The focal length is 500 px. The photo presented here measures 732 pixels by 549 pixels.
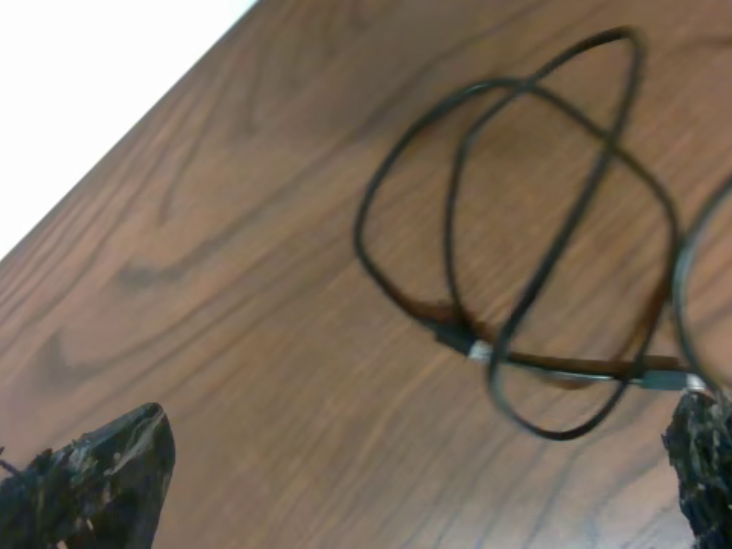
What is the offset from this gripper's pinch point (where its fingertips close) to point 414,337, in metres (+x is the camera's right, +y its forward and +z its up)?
(0.018, 0.165, 0.001)

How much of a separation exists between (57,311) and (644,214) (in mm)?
342

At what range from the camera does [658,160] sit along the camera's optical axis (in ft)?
0.770

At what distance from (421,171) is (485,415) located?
0.434ft

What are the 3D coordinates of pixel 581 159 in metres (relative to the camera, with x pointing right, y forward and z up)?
(0.111, 0.244, 0.059)

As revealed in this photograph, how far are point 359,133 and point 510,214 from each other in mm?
95

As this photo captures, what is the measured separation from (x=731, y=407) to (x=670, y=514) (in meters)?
0.058

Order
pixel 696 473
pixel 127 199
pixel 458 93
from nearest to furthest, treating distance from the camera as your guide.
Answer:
pixel 696 473, pixel 458 93, pixel 127 199

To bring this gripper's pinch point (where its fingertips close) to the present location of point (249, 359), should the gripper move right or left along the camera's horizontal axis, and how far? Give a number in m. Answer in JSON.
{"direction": "left", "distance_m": 0.072}

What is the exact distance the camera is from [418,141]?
268mm

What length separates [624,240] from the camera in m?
0.236

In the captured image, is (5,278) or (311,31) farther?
(5,278)

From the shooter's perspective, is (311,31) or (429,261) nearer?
(429,261)

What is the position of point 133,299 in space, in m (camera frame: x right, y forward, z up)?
(-0.137, 0.306, -0.015)

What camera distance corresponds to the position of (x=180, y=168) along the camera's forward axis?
30.5 cm

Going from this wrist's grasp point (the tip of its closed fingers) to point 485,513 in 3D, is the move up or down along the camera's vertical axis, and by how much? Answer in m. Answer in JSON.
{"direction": "down", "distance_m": 0.085}

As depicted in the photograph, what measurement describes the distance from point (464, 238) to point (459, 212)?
0.046 feet

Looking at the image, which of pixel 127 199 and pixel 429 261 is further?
pixel 127 199

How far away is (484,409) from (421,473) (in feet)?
0.152

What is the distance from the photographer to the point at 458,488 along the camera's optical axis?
0.247m

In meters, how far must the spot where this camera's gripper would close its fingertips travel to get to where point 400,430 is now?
0.170

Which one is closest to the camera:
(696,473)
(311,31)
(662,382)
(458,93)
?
(696,473)

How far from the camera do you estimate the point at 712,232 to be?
225 millimetres

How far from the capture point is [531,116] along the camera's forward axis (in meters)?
0.253

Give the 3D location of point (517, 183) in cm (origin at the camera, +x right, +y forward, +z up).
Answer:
(8.0, 25.2, 4.7)

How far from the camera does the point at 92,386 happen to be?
308 millimetres

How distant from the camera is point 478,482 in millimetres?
245
